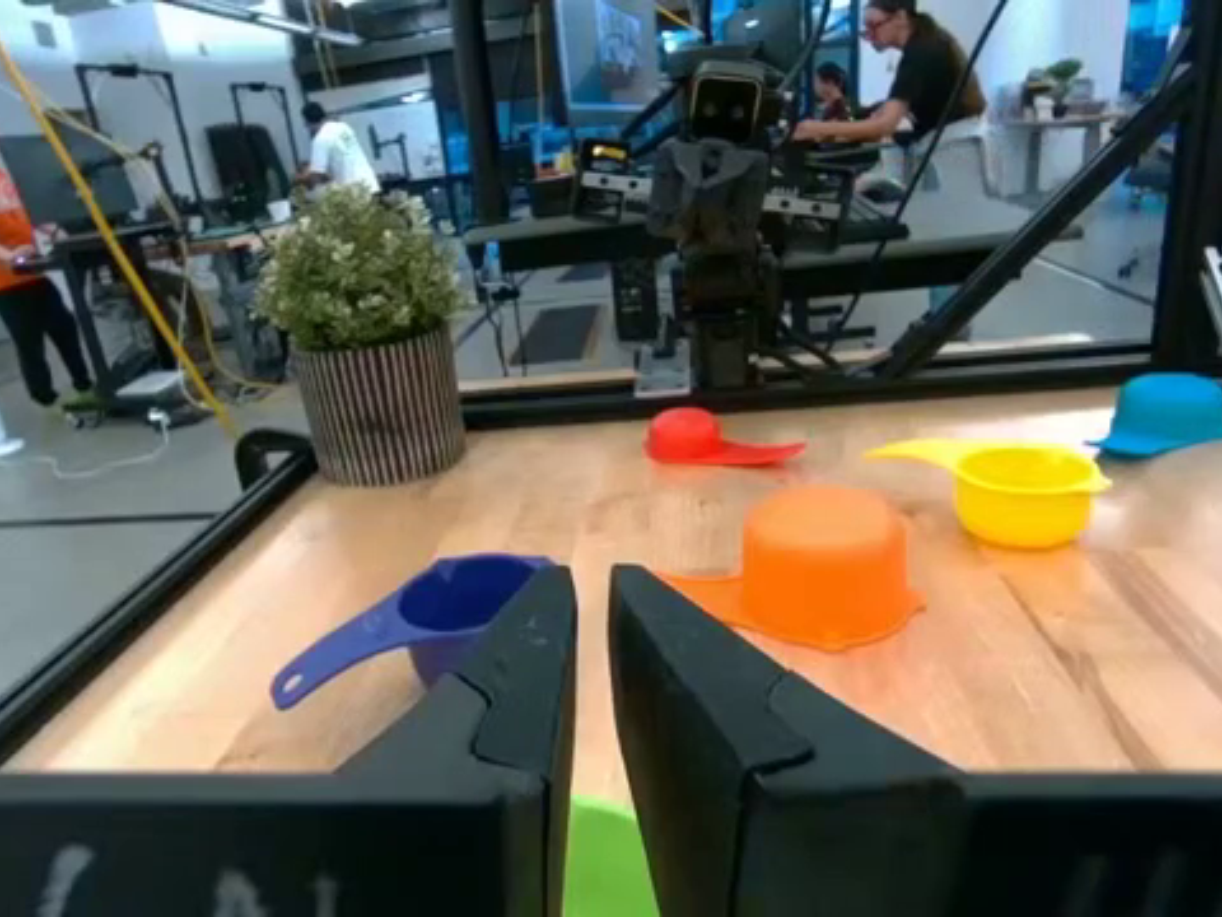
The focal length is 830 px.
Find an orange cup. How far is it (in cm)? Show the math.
Position in the image: (815, 594)
Edges: (772, 498), (802, 643)
Size in pixels = √((802 - 772)² + (643 - 498)²) = 148 px
Real size ≈ 7.5 cm
Distance = focal length · real size / size in pixels = 830 · 7.5 / 148 = 42.1 cm
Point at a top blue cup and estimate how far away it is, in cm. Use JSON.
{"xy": [1172, 403], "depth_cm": 55.6}
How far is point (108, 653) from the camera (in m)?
0.471
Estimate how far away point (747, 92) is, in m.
0.547
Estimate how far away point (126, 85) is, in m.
4.797
